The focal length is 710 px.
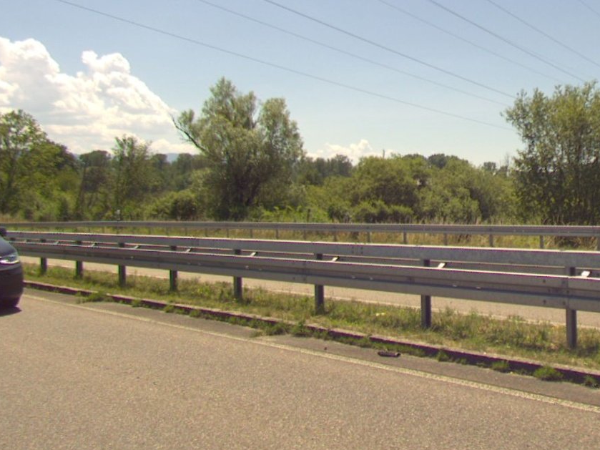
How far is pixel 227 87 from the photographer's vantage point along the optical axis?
56.5 meters

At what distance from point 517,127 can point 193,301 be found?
23.3m

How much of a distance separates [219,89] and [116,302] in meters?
45.9

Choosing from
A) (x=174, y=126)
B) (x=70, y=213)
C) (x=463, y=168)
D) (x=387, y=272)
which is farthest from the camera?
(x=70, y=213)

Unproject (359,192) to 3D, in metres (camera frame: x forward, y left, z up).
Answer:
(47.74, -3.97, 2.13)

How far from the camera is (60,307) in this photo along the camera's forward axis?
12.3 meters

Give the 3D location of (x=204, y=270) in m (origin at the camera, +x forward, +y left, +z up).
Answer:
(11.49, 1.40, -0.66)

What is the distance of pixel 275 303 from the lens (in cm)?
1113

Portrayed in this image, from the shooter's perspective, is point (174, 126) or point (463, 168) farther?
point (174, 126)

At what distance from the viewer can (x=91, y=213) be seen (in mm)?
69928

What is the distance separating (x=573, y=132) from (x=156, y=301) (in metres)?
22.0

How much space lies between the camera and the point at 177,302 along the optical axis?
1120 centimetres

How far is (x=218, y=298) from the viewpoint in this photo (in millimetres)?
12238

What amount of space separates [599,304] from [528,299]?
810 millimetres

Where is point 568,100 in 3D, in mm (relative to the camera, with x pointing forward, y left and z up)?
(32270, -12718, 5782)

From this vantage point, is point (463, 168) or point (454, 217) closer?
point (454, 217)

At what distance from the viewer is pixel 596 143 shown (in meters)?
28.0

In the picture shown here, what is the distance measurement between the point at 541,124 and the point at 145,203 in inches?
1733

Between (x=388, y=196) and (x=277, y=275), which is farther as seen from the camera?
(x=388, y=196)

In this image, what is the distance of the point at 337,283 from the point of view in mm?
9010

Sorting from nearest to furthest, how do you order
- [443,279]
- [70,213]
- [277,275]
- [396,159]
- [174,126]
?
1. [443,279]
2. [277,275]
3. [396,159]
4. [174,126]
5. [70,213]

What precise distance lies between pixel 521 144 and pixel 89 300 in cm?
2299

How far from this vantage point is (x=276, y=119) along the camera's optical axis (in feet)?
176
